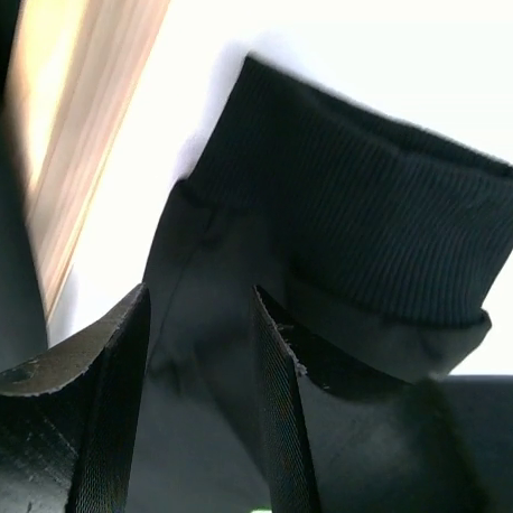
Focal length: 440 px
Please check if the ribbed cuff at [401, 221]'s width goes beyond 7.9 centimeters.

no

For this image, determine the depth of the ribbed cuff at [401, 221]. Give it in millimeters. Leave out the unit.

133

